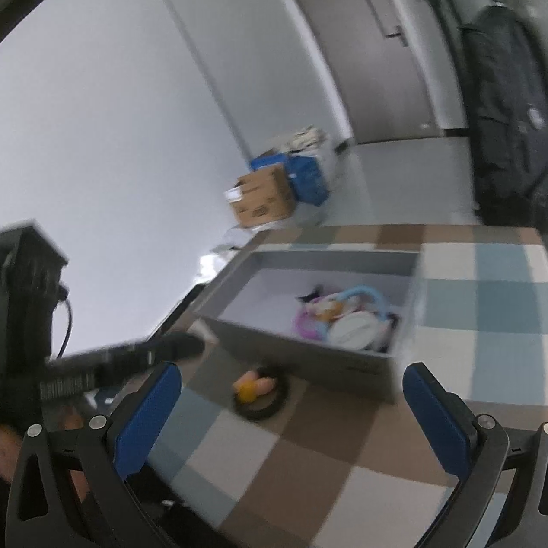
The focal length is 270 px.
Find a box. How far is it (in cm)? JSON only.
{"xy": [260, 197], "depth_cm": 117.2}
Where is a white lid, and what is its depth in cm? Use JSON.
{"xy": [354, 332], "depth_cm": 20.3}
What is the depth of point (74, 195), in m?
0.695
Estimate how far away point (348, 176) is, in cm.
172.0
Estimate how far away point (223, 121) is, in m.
1.177
